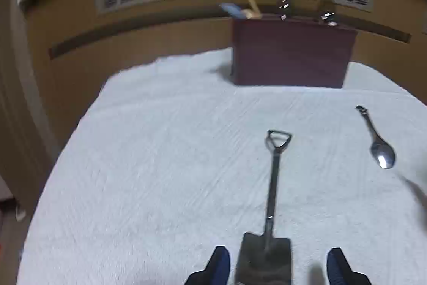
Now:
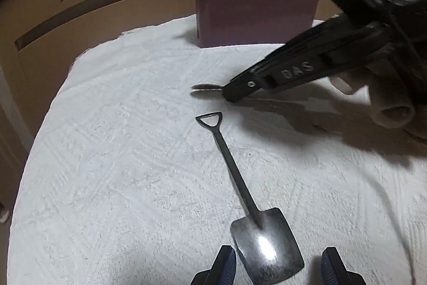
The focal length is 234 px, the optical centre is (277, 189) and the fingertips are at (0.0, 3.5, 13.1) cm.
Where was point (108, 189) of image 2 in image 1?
[130, 231]
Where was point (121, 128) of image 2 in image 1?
[148, 166]
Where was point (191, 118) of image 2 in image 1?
[221, 166]
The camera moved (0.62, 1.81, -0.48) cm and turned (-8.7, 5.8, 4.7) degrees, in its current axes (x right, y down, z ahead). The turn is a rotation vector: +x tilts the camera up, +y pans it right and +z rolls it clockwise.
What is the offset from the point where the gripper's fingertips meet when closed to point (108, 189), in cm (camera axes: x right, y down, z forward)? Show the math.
In image 1: (130, 231)
Lens distortion: too large to triangulate
Depth by eye ~ 13.7 cm
Right of the camera ~ -12.2 cm
Down from the camera ~ 0.0 cm
Offset = (right, down, depth) - fingertips = (-12.2, 0.0, 13.7) - (0.0, 3.5, 13.1) = (-12.2, -3.5, 0.6) cm
Between the fingers? no
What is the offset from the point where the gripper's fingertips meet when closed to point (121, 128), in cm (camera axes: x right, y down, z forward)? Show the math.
In image 1: (148, 166)
Lens distortion: too large to triangulate
Depth by eye ~ 17.3 cm
Right of the camera ~ -14.2 cm
Down from the camera ~ -5.6 cm
Offset = (right, down, depth) - fingertips = (-14.2, -5.6, 17.3) - (0.0, 3.5, 13.1) = (-14.2, -9.1, 4.2) cm
Between the fingers? no
